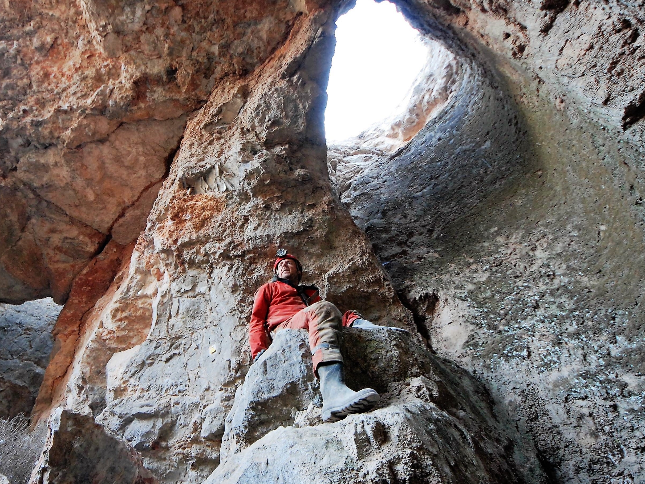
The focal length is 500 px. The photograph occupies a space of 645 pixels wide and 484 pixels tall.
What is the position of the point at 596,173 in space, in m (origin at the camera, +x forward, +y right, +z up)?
(4.54, 2.20, 0.55)

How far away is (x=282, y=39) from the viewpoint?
6.18 meters

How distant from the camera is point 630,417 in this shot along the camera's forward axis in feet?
11.1

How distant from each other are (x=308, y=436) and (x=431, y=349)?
2208 mm

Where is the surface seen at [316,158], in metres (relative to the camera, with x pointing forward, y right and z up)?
(5.80, -0.10, 0.94)

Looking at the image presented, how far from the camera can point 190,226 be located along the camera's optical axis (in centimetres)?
520

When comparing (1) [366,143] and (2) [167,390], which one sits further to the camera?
(1) [366,143]

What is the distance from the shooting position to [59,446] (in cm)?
258

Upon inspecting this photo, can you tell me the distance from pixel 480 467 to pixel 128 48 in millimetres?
5663

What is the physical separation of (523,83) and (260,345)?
3634mm

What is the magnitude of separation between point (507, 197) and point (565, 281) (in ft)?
4.23

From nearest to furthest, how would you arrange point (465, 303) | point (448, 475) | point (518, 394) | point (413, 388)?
point (448, 475), point (413, 388), point (518, 394), point (465, 303)

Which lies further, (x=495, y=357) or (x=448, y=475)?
(x=495, y=357)

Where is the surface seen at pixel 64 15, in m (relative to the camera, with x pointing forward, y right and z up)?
(6.08, -3.25, 2.85)

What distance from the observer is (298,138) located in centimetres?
567

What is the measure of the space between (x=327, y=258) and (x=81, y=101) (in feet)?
12.4

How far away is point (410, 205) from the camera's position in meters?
6.29

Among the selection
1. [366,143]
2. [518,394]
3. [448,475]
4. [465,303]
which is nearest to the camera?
[448,475]

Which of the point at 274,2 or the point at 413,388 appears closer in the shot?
the point at 413,388

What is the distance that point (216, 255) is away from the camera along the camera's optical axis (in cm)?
497

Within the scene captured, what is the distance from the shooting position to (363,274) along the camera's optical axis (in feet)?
15.7

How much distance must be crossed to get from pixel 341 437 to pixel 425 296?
8.52 ft

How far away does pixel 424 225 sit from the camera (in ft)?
19.0
